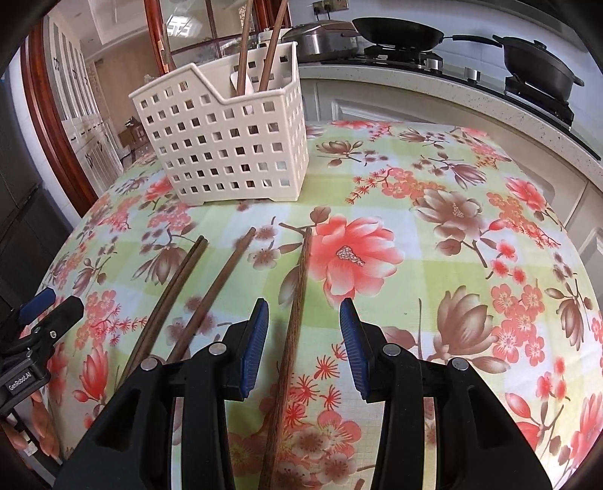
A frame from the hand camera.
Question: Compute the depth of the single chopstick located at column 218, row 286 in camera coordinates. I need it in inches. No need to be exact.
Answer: 6 in

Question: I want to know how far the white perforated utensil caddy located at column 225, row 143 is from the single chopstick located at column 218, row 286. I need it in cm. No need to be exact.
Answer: 12 cm

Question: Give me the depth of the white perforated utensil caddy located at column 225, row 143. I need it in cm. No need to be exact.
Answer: 18 cm

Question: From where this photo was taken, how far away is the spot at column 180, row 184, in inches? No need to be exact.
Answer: 9 in

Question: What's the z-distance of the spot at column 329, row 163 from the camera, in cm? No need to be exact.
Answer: 27 cm

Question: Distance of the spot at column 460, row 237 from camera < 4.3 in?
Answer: No

